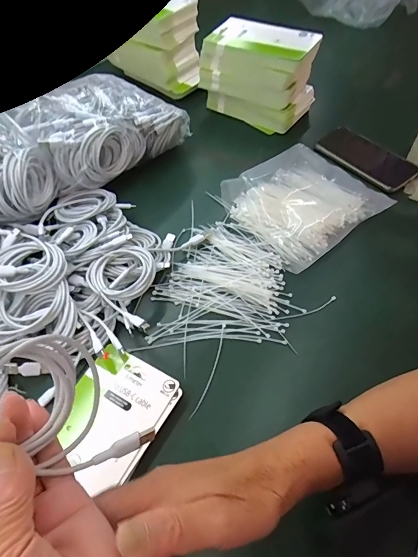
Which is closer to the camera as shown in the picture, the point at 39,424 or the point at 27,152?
the point at 39,424

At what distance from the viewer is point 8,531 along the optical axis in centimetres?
18.3

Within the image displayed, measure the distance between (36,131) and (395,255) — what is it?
0.51 m

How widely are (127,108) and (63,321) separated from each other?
0.32 metres

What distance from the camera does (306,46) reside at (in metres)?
0.56

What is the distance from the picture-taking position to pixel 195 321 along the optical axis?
44.8 centimetres

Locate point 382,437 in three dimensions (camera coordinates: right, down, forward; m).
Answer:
(0.143, 0.131, 0.301)

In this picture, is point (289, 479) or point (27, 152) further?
point (27, 152)

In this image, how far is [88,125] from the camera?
0.49 metres

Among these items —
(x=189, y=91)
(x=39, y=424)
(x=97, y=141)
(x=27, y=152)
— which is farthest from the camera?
(x=189, y=91)

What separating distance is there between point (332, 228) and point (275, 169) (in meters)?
0.15

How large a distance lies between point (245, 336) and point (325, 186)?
26.9 cm

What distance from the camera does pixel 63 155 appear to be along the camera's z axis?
1.598ft

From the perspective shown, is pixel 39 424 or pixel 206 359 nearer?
pixel 39 424

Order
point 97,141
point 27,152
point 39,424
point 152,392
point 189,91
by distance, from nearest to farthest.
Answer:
point 39,424, point 152,392, point 27,152, point 97,141, point 189,91

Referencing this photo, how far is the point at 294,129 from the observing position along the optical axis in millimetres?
646

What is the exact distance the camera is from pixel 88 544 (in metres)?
0.21

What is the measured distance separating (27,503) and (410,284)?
0.49m

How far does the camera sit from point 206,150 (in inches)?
26.91

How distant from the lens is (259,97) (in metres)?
0.60

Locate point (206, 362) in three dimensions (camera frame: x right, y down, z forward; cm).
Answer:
(-0.2, 9.8, 42.2)

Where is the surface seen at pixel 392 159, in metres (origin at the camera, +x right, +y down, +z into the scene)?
(0.271, -0.176, 0.538)

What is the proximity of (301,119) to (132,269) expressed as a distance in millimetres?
421
